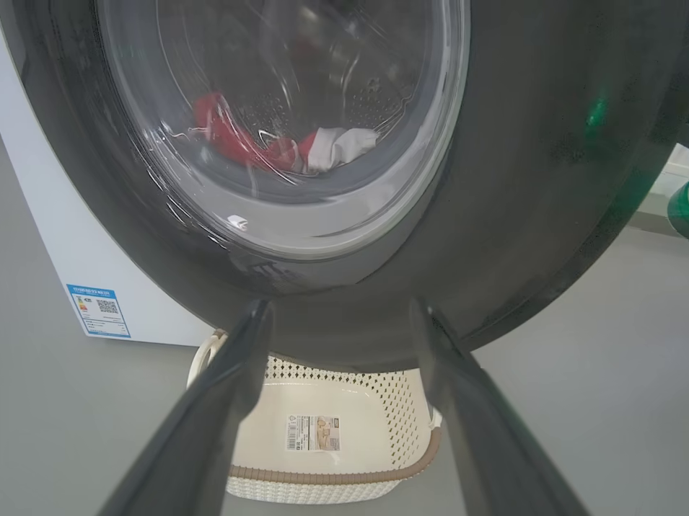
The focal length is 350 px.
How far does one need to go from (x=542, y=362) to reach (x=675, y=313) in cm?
54.9

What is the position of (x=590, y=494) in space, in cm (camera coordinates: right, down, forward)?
(38.2, 36.8, 50.9)

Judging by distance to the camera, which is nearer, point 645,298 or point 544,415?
point 544,415

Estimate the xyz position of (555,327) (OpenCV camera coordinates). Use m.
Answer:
(0.496, 0.165, 0.812)

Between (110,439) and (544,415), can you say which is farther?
(544,415)

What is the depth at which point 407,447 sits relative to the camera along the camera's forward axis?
0.454 m

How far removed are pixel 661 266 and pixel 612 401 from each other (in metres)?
0.741

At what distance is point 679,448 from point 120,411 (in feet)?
3.188

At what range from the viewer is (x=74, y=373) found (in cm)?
54.3

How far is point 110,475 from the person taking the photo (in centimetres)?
43.9

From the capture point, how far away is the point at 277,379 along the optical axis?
1.892ft

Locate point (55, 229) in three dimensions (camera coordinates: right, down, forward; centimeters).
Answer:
(-36.4, -3.6, 43.3)

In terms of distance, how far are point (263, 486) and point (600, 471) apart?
1.841 feet

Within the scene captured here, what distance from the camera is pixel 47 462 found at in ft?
1.438

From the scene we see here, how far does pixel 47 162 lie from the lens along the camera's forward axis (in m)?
0.378

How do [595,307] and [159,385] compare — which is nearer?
[159,385]

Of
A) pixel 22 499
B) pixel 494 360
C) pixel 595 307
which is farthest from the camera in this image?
pixel 595 307

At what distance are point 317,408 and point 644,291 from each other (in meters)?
1.022

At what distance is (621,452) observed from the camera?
0.582 m

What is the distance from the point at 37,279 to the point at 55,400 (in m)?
0.296

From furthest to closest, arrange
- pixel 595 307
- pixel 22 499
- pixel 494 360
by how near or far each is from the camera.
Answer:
pixel 595 307
pixel 494 360
pixel 22 499

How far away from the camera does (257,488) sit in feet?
1.159

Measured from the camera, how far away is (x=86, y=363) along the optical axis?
559 mm
